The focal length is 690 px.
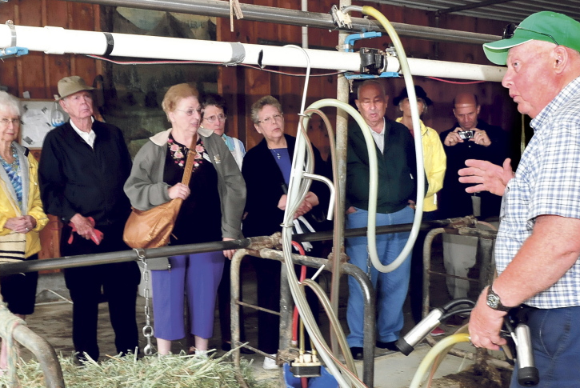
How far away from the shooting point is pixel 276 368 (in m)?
3.77

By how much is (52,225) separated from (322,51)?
4039 millimetres

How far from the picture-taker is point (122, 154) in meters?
3.89

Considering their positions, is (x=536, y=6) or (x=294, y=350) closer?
(x=294, y=350)

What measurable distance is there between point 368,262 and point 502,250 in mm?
1925

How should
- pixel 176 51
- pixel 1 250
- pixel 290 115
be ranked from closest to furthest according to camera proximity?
pixel 176 51 < pixel 1 250 < pixel 290 115

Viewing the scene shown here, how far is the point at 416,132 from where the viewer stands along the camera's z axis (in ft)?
7.27

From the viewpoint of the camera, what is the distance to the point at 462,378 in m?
3.47

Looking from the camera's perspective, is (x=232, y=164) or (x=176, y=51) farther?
(x=232, y=164)

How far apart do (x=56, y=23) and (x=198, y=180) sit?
112 inches

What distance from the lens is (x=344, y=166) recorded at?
3.06 m

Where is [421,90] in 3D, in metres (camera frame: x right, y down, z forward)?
(0.96, -0.76, 5.17)

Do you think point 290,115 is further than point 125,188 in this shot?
Yes

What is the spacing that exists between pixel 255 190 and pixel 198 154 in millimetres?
425

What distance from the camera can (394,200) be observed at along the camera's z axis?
419 centimetres

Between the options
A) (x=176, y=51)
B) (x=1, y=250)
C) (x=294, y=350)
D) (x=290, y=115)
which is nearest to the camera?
(x=176, y=51)

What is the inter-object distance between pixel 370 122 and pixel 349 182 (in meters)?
0.39

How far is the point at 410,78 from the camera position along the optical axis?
2.37 meters

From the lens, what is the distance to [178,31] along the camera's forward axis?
6.43 m

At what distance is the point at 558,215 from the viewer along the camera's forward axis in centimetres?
166

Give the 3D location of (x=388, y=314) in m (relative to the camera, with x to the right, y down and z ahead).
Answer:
(0.61, 0.74, 4.26)

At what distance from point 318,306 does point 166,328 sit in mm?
1253

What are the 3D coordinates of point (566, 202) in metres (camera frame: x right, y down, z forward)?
(0.65, 0.02, 1.66)
